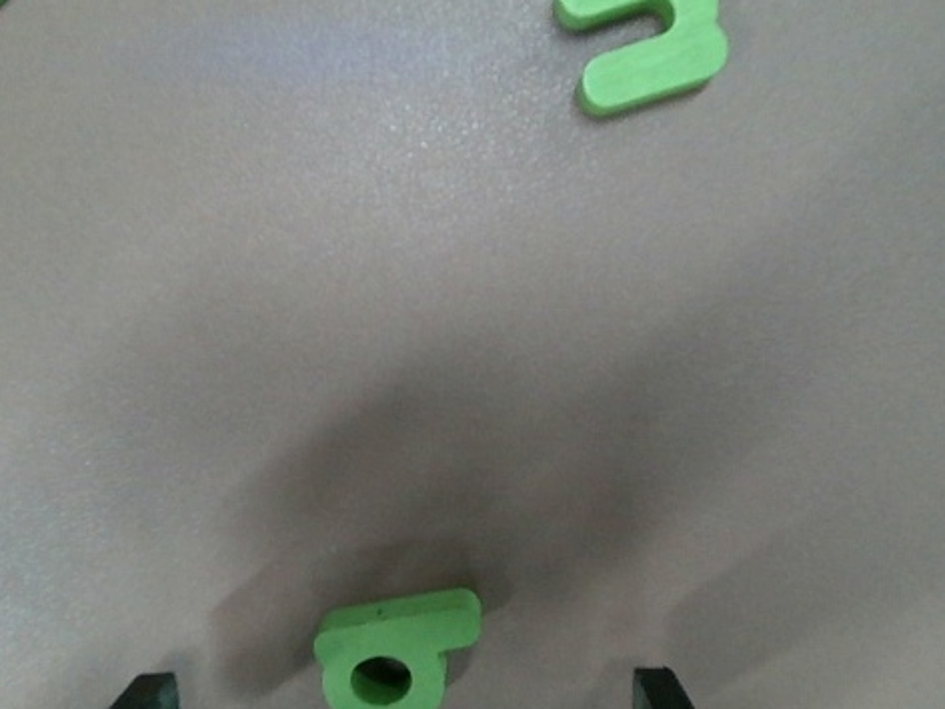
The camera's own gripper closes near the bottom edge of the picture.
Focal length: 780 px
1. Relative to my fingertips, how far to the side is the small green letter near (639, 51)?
right by 0.040 metres
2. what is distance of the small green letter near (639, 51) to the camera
0.125 metres
